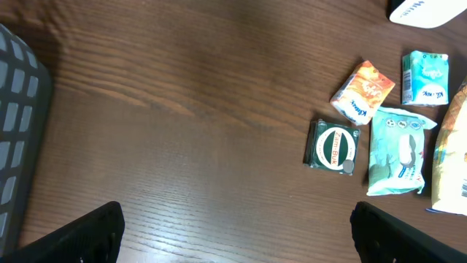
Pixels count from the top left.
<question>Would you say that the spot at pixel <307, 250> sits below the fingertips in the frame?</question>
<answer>Yes.</answer>
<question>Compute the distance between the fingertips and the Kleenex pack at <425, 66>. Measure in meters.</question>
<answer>About 0.377 meters from the Kleenex pack at <425, 66>.</answer>
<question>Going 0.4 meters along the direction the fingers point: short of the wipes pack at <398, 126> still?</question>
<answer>no</answer>
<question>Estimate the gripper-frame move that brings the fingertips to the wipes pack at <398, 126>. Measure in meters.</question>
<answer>Shift 0.219 meters to the right, 0.061 meters down and 0.216 meters forward.</answer>
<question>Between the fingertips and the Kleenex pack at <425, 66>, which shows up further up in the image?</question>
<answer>The Kleenex pack at <425, 66> is further up in the image.</answer>
